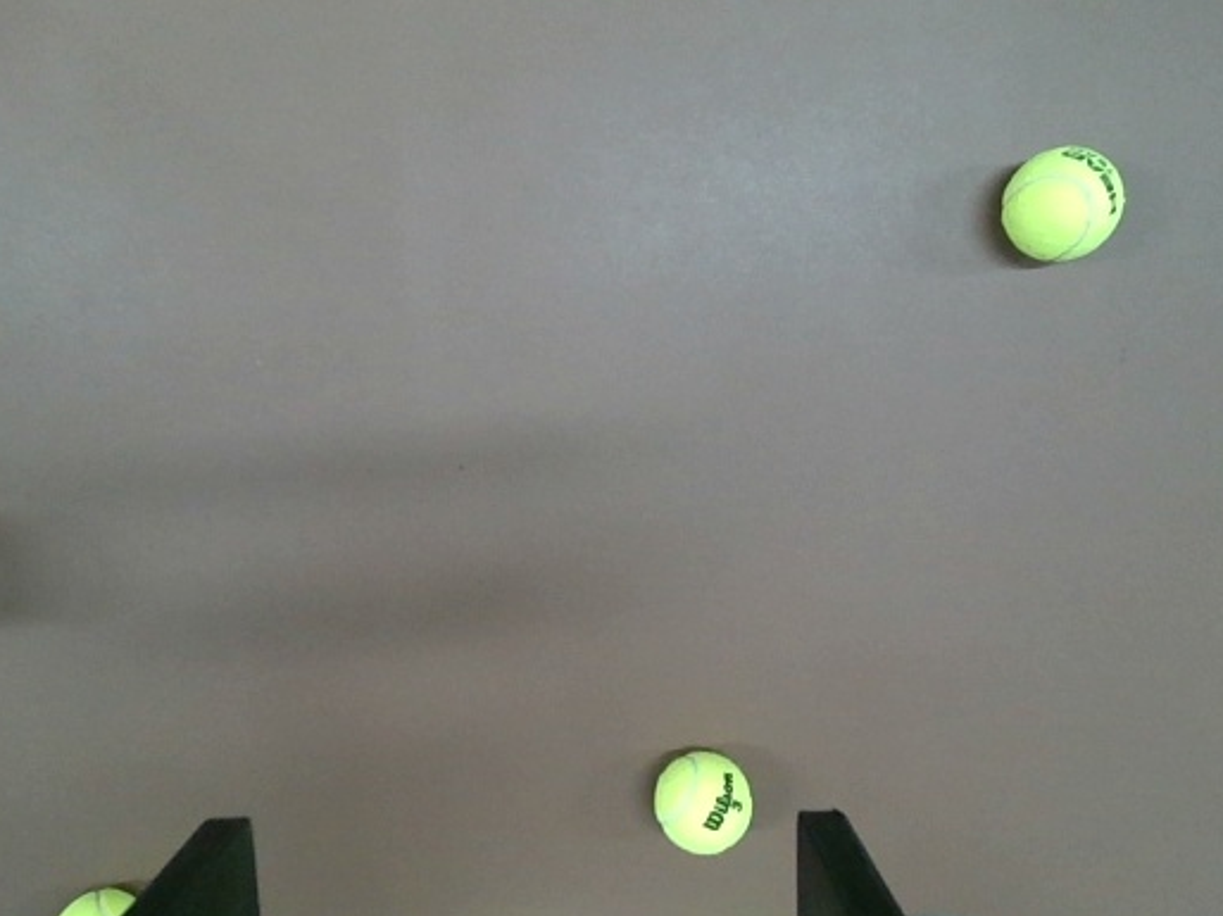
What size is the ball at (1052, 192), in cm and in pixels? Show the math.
True span: about 6.4 cm
Edges: (1024, 164), (1102, 242)
Span in pixels = sqrt((1102 - 1024)^2 + (242 - 164)^2) = 110 px
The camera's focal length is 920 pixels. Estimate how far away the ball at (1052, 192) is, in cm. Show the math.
Depth = focal length * true span / span in pixels = 920 * 6.4 / 110 = 53.5 cm
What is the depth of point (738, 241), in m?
0.594
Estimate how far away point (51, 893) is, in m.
0.714
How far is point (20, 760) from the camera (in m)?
0.690
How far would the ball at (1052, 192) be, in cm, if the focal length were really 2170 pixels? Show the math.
Depth = focal length * true span / span in pixels = 2170 * 6.4 / 110 = 126.3 cm
